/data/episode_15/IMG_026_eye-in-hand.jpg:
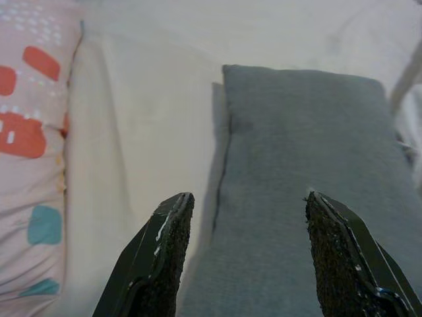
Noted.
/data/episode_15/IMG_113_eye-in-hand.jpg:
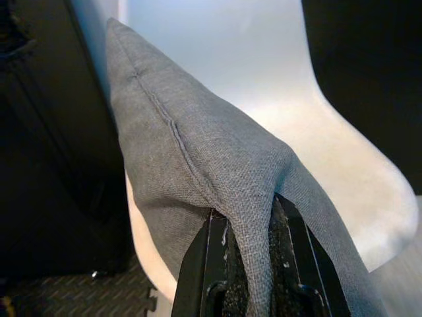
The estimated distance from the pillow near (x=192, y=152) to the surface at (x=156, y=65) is 5.2 inches.
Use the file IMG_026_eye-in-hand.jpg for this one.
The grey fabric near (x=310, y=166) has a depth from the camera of 12.1 inches.
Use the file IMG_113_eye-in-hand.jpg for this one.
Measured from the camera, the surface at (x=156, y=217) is 6.3 inches away.
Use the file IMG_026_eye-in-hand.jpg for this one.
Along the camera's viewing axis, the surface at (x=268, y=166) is 12.6 inches out.
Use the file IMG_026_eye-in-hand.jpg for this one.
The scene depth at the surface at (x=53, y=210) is 14.1 inches.
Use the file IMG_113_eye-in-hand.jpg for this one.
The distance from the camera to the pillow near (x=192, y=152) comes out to 4.8 inches.
